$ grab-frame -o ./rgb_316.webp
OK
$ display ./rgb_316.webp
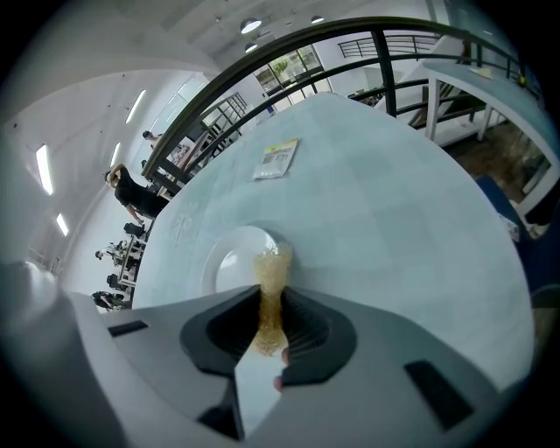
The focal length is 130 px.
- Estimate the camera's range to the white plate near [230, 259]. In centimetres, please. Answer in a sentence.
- The scene depth at the white plate near [230, 259] is 20.3 centimeters.
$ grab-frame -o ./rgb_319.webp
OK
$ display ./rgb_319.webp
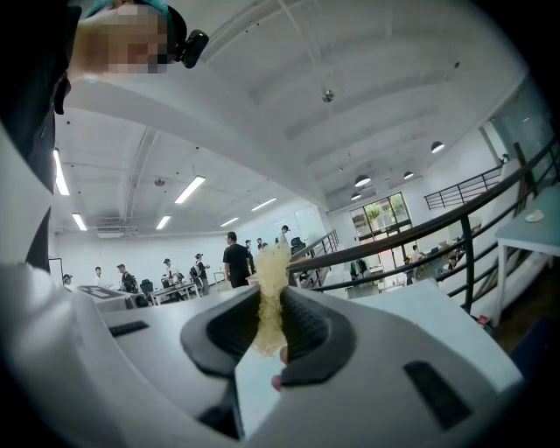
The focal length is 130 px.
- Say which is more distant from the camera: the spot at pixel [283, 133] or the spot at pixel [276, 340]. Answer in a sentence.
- For the spot at pixel [283, 133] versus the spot at pixel [276, 340], the deeper object is the spot at pixel [283, 133].
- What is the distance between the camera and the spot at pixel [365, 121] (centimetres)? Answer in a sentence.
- From where the picture was taken, the spot at pixel [365, 121] is about 260.3 centimeters away.
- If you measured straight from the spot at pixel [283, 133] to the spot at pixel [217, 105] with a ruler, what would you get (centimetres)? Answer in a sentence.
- The straight-line distance between the spot at pixel [283, 133] and the spot at pixel [217, 105] is 218.9 centimeters.
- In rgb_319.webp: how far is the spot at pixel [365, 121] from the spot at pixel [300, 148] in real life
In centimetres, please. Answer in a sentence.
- As the crow flies, the spot at pixel [300, 148] to the spot at pixel [365, 121] is 196.5 centimeters.
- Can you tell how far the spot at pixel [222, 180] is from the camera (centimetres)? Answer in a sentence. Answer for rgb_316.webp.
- The estimated depth of the spot at pixel [222, 180] from the camera is 36.6 centimeters.
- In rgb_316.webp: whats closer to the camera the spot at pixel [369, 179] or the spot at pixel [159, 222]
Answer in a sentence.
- Of the spot at pixel [369, 179] and the spot at pixel [159, 222], the shallower in depth is the spot at pixel [369, 179].
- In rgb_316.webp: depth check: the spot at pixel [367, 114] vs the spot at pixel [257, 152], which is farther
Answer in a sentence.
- Between the spot at pixel [257, 152] and the spot at pixel [367, 114], the one that lies farther from the camera is the spot at pixel [257, 152].
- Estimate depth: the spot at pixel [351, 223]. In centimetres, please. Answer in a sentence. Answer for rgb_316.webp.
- The spot at pixel [351, 223] has a depth from the camera of 13.3 centimeters.
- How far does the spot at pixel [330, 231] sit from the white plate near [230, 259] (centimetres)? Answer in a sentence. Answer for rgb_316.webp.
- The Euclidean distance from the white plate near [230, 259] to the spot at pixel [330, 231] measures 15.8 centimeters.
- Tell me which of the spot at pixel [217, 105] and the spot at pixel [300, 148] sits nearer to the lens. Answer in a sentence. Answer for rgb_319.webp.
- Checking the spot at pixel [217, 105] against the spot at pixel [300, 148], the one with less depth is the spot at pixel [217, 105].
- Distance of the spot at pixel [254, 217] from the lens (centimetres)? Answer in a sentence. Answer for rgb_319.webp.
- The estimated depth of the spot at pixel [254, 217] from the camera is 603.4 centimeters.
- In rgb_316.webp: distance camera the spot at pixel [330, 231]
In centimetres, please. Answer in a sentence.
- The distance between the camera and the spot at pixel [330, 231] comes out to 14.1 centimeters.
